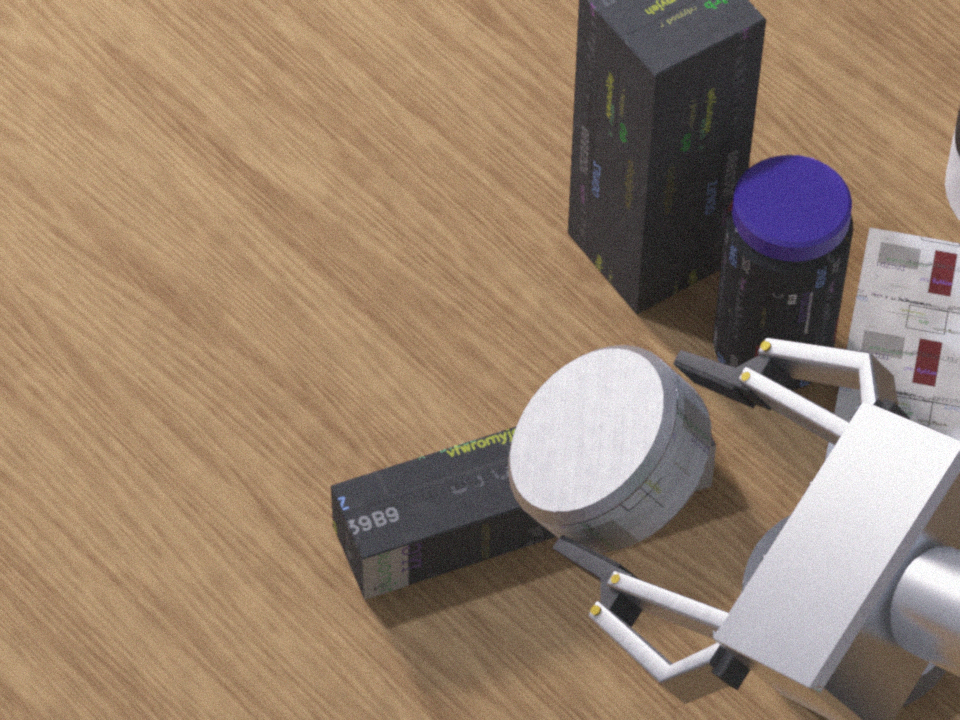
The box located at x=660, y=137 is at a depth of 1.60 m.
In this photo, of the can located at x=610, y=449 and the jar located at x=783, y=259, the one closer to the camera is the can.
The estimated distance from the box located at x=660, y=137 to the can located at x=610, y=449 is 0.29 m.
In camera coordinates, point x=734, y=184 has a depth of 1.67 m.
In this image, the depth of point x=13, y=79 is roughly 1.80 m.
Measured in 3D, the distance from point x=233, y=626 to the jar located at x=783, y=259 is 0.32 m.
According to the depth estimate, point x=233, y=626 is 1.60 m from the camera.
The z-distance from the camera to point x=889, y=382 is 1.31 m.
